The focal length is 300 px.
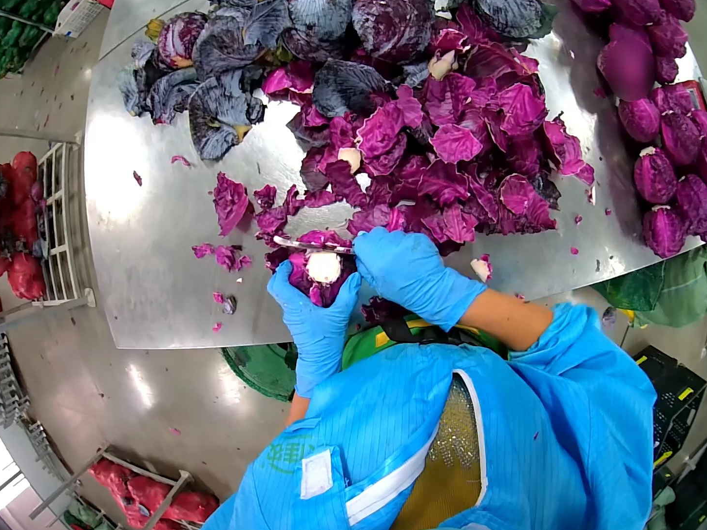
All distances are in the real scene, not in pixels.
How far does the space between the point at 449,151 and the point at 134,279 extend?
0.602m

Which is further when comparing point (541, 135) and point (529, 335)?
point (541, 135)

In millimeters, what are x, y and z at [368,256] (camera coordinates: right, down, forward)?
(17, -10, 326)

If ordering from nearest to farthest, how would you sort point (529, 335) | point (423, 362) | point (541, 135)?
point (423, 362), point (529, 335), point (541, 135)

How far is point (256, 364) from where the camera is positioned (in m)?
1.355

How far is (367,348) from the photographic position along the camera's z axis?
0.401 meters

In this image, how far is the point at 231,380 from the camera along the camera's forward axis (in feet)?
4.647

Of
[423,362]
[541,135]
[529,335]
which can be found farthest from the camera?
[541,135]

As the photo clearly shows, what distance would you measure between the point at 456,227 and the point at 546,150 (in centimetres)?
17.9

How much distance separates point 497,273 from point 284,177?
0.357m

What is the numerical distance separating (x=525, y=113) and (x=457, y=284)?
26.4 cm

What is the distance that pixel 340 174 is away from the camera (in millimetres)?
404

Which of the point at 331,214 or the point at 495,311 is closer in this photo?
the point at 495,311

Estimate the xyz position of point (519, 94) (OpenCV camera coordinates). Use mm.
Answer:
(239, -243, 331)

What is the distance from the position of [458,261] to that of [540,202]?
154 mm

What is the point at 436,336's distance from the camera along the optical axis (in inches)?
14.19

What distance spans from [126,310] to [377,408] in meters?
0.579

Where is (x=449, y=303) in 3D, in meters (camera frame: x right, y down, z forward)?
(0.102, 0.041, 0.308)

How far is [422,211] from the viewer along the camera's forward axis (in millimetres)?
393

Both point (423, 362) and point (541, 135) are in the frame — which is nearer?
point (423, 362)

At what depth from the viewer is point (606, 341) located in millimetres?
211

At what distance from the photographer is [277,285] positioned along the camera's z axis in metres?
0.356

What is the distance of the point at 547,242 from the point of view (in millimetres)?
402
